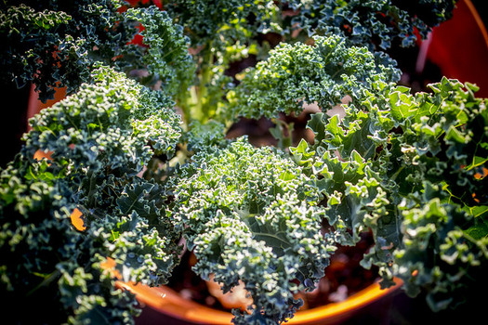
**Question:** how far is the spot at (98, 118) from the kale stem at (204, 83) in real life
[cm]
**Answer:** 18.6

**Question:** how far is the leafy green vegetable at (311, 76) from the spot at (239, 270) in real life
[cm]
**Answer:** 18.2

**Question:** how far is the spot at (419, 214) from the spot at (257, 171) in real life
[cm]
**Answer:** 12.8

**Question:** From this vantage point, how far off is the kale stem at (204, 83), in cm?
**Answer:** 55.7

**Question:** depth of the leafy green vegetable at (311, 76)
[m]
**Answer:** 0.460

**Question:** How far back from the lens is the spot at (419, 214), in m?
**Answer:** 0.358

